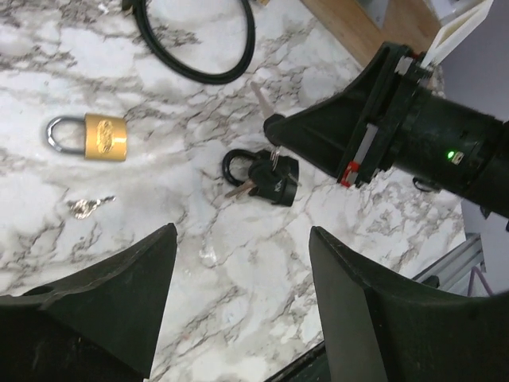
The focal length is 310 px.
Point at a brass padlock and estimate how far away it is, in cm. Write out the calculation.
Position in the image: (105, 130)
Endpoints: (84, 157), (88, 114)
Span in the image = sqrt((88 - 84)^2 + (157 - 114)^2) = 43 px
Physical span ≈ 3.5 cm
Depth = focal length * physical span / span in the image = 310 * 3.5 / 43 = 25.2 cm
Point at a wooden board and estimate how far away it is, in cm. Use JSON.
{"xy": [410, 24], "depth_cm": 54.5}
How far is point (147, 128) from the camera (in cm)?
28.6
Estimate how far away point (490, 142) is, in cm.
19.0
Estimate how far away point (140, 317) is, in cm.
10.3
